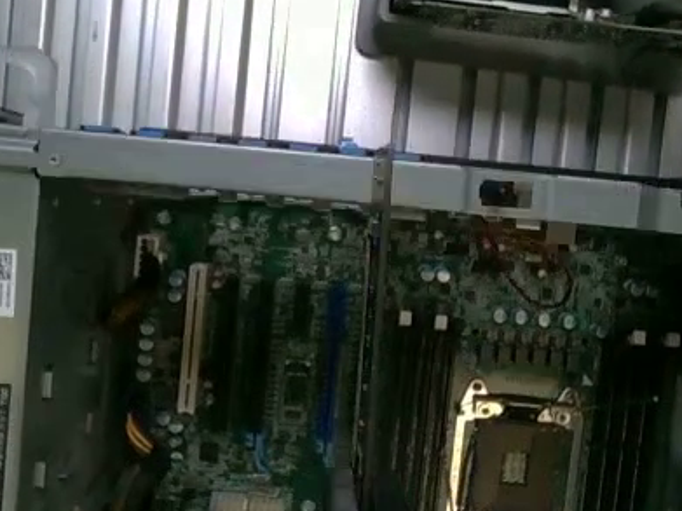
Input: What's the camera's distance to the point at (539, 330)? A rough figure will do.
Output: 42 cm.
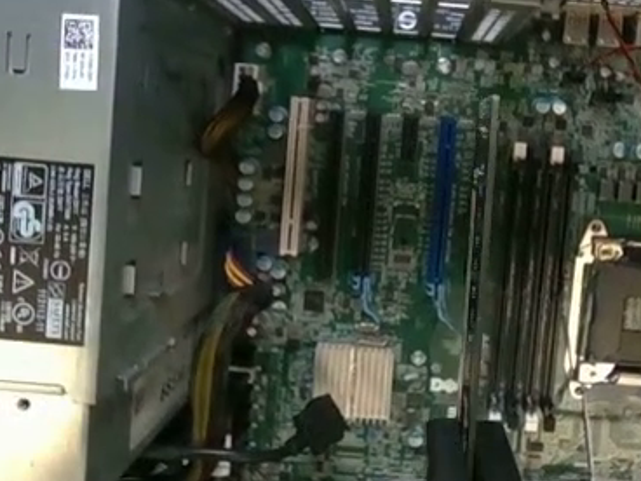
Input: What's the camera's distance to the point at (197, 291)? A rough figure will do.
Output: 37 cm.
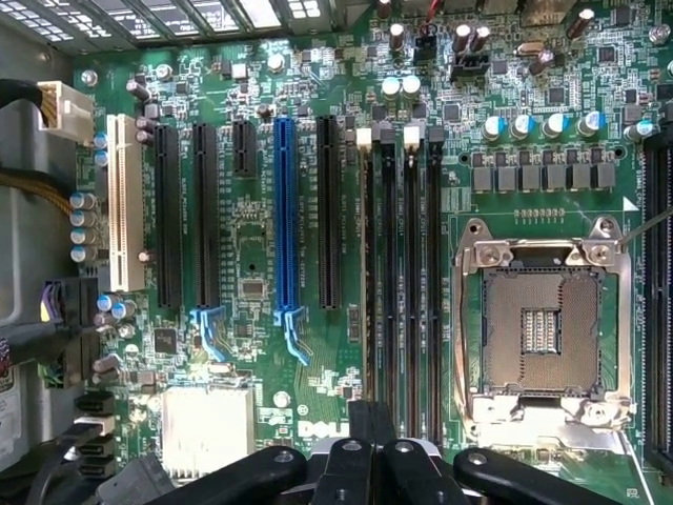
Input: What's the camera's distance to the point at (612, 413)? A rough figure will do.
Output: 18 cm.
